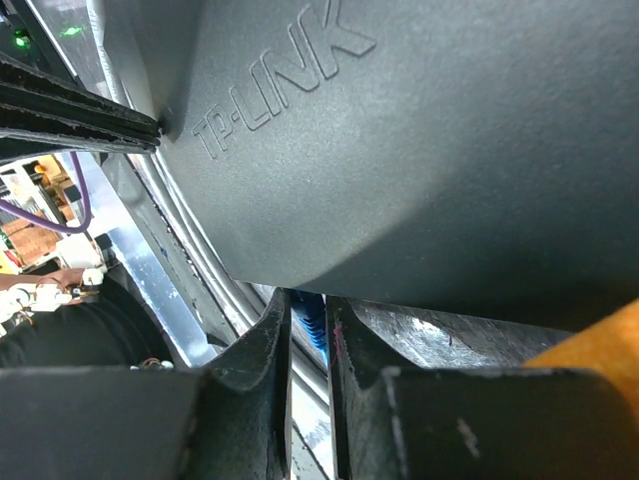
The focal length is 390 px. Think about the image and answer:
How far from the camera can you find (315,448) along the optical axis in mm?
326

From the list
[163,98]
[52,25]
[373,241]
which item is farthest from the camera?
[52,25]

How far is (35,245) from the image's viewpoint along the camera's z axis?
111.55 inches

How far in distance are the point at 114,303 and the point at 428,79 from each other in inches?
40.58

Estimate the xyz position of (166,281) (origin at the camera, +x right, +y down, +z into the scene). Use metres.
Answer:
(-0.180, 0.048, 0.462)

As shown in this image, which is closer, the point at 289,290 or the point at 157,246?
the point at 289,290

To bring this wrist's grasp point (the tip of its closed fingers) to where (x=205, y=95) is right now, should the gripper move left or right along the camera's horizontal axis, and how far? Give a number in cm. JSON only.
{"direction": "left", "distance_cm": 2.7}

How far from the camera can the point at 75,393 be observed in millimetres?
33

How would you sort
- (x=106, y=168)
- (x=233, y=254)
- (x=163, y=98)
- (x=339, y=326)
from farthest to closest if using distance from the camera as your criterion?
(x=106, y=168) > (x=233, y=254) > (x=163, y=98) > (x=339, y=326)

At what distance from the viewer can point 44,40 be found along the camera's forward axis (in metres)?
0.319

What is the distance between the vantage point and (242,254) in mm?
140

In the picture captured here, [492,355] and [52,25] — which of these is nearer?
[492,355]

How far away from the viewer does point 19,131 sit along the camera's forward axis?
10.2cm

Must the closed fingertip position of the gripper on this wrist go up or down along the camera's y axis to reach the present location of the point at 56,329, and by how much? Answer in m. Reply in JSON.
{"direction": "down", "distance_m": 0.175}

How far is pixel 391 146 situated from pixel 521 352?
65 mm

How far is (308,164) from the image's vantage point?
0.081 metres

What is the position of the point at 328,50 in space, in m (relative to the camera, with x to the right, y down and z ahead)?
(0.002, -0.029, 0.060)

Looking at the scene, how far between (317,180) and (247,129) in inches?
0.95

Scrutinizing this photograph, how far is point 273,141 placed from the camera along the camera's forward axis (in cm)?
8.6

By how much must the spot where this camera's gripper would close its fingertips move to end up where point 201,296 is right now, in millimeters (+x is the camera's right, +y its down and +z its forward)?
(-104, 30, 204)

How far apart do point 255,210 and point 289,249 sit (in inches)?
0.59

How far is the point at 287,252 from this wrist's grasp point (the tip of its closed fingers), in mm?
43

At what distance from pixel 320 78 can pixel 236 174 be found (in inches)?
1.96

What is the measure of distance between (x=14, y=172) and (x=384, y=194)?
153.65 inches

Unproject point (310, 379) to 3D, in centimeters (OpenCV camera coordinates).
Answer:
(-0.4, 7.4, 20.9)

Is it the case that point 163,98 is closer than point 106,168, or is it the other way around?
point 163,98

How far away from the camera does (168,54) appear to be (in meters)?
0.104
